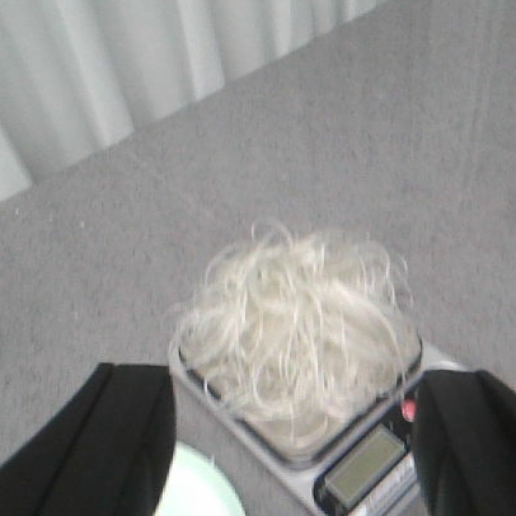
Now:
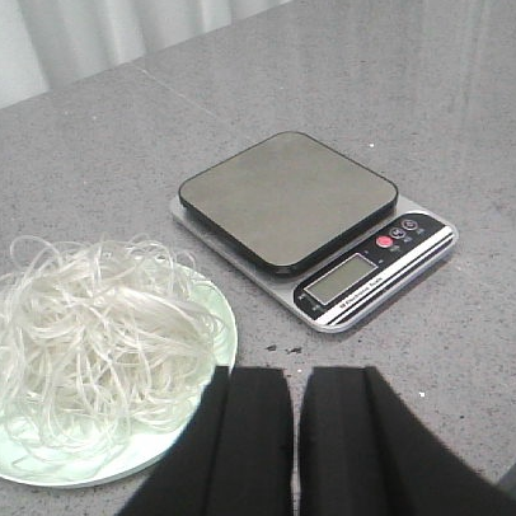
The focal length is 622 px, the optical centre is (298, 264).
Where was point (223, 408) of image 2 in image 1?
on the gripper
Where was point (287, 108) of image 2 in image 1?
[292, 205]
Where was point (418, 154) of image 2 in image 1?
[439, 268]
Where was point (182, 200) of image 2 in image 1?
[183, 362]
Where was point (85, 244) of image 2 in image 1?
hidden
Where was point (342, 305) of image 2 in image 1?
[368, 506]
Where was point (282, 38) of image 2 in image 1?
[282, 107]
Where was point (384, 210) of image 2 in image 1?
[410, 368]
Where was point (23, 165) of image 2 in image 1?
[7, 293]
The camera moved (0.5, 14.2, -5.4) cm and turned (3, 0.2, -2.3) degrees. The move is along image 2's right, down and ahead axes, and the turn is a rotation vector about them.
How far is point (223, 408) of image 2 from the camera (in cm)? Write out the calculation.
Same point in image 1: it moves with the camera, so can't triangulate
Depth by eye ≈ 10.0 cm
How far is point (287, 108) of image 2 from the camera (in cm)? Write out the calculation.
Same point in image 1: (292, 205)
Lens distortion: small
Corrected for the turn = (292, 205) rotated by (-3, -0.2, 2.3) degrees = (292, 237)
Disparity in y = 237 − 108 = 129 px
Pixels from centre = 237 − 264 = -27 px
Depth = (focal length × move down − pixels from centre × move ahead) ÷ disparity = (622 × 14.2 − (-27) × (-5.4)) ÷ 129 = (8832.4 − 145.8) ÷ 129 = 8686.6 ÷ 129 = 67.3 cm
